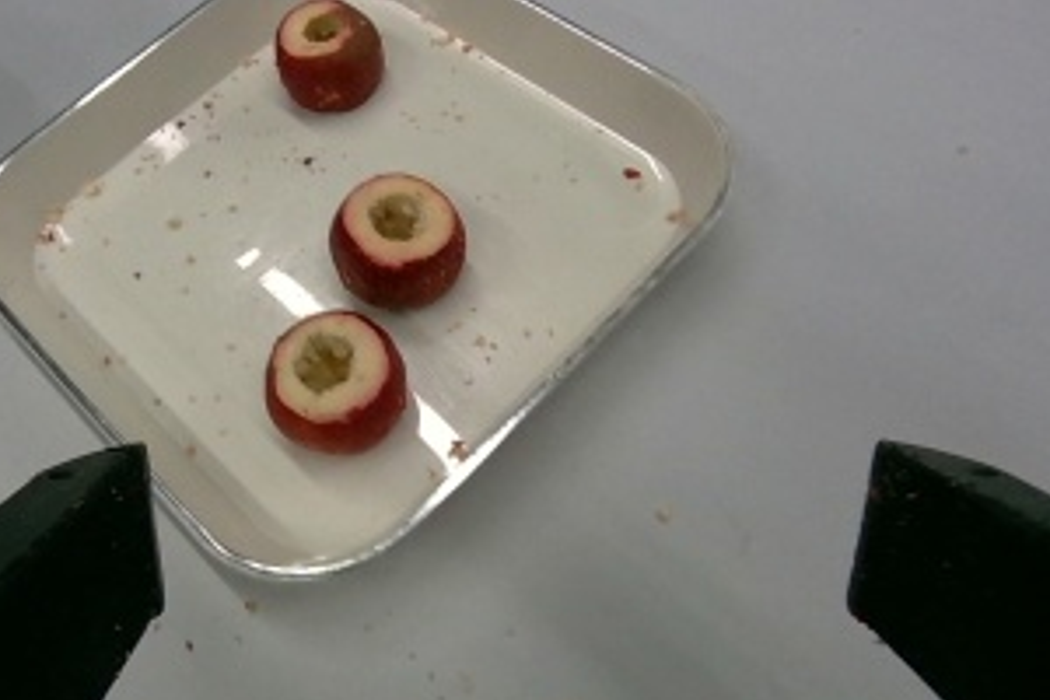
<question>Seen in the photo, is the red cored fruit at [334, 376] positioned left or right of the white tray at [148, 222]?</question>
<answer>right</answer>
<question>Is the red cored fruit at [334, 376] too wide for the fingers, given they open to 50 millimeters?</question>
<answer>no</answer>
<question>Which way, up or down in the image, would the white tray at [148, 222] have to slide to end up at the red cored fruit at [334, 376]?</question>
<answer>down</answer>
